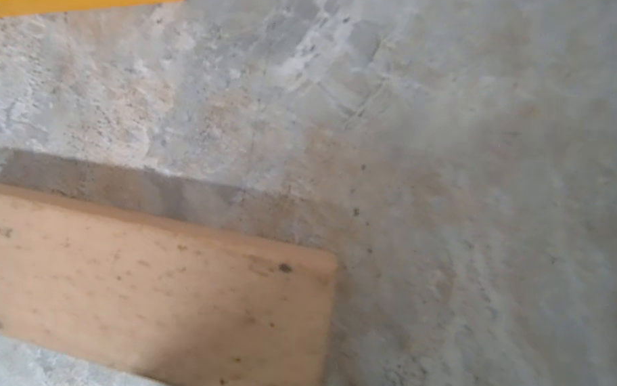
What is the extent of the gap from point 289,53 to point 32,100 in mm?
68

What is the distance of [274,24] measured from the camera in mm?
105

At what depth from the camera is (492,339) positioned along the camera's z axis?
10.7cm

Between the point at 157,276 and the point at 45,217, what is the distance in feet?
0.095

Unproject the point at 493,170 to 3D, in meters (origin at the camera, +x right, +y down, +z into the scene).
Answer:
(0.037, -0.005, 0.105)

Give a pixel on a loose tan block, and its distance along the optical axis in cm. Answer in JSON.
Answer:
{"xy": [140, 292], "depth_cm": 9.2}

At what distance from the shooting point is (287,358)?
0.300 ft

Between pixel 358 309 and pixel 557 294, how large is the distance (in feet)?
0.129

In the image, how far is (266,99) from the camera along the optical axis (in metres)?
0.106

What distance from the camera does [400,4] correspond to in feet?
0.341

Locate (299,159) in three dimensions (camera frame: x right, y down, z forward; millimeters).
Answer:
(-3, -7, 106)

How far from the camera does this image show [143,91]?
10.6cm

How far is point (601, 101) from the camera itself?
0.340 feet

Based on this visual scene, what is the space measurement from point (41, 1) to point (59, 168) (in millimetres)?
39

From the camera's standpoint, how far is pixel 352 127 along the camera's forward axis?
106 millimetres
